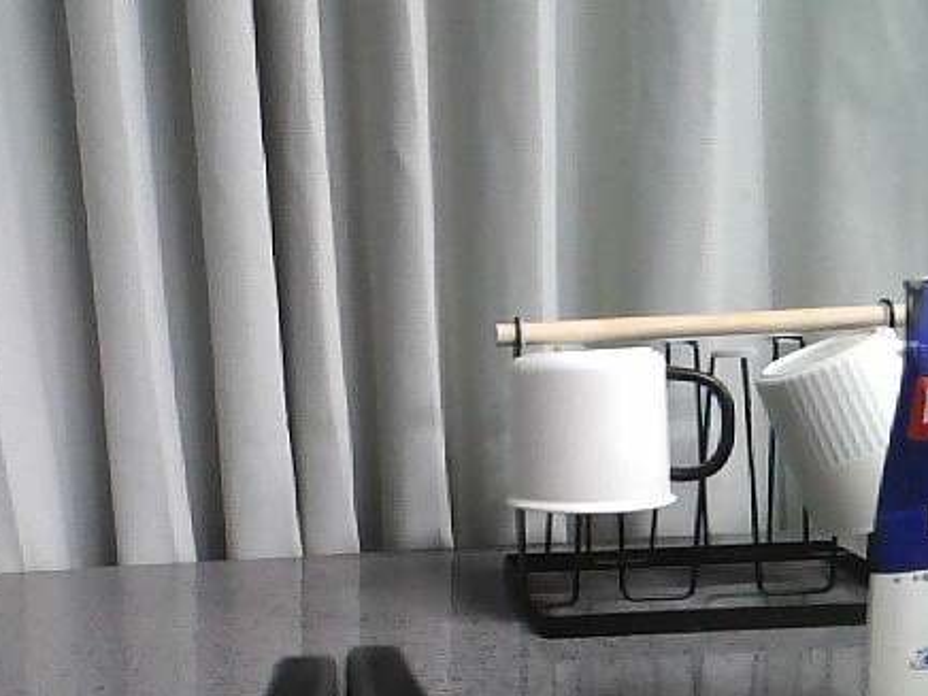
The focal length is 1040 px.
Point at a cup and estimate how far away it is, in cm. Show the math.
Pixel: (588, 409)
Edge pixels: (620, 350), (620, 511)
Size in the image = 511 - 350 = 161 px
Real size ≈ 8.8 cm
Depth = focal length * real size / size in the image = 1040 * 8.8 / 161 = 56.8 cm
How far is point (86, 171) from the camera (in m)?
0.74
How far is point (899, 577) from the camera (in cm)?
34.5
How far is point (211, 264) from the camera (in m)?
0.76
